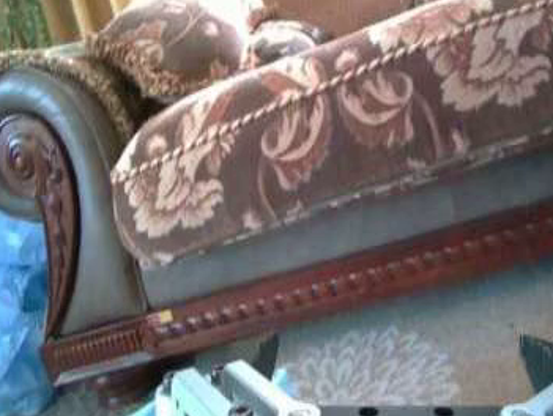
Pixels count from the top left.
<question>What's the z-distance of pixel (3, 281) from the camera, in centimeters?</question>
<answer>About 148.1 cm.</answer>
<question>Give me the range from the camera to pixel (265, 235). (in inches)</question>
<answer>About 42.1 in.</answer>
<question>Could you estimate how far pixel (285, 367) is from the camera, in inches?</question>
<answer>About 44.7 in.</answer>
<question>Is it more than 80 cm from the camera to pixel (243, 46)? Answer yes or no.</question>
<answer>Yes.</answer>
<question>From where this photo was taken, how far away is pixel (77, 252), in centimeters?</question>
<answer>About 117.4 cm.</answer>
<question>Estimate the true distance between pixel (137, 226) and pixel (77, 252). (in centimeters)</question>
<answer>About 20.8 cm.</answer>
